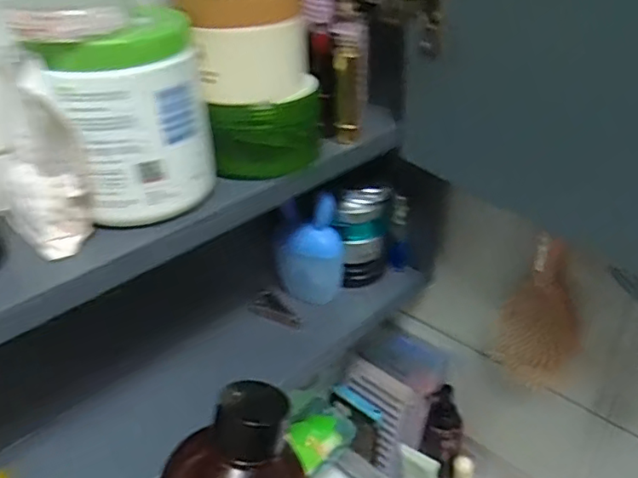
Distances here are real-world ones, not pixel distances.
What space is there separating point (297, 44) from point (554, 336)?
350 millimetres

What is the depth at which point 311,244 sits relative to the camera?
19.76 inches

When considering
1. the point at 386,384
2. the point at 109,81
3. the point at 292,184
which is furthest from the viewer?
the point at 386,384

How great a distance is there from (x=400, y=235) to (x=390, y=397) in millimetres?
230

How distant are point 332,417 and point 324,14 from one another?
1.517ft

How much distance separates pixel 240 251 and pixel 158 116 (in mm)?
377

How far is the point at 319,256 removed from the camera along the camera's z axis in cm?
50.2

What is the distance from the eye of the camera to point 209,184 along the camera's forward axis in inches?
14.90

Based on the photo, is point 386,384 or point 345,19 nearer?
point 345,19

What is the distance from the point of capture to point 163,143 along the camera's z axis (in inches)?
13.00

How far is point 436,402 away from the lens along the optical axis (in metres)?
0.644

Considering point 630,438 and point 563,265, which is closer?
point 563,265

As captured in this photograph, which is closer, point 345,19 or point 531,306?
point 345,19

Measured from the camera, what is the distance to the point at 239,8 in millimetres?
362

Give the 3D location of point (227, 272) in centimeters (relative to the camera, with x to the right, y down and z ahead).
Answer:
(-11.0, 4.0, 69.9)

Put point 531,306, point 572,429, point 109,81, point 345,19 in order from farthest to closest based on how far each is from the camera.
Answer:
1. point 572,429
2. point 531,306
3. point 345,19
4. point 109,81

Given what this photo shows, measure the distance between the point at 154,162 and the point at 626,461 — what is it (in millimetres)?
534

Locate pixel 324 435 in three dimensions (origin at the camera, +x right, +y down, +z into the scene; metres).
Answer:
(0.007, 0.237, 0.691)

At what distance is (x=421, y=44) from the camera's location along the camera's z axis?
1.415 feet

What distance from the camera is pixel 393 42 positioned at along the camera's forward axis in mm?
454

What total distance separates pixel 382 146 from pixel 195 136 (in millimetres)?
167

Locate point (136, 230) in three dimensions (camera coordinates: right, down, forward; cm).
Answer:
(-11.0, -0.5, 35.5)

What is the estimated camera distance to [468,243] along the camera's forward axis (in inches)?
22.79
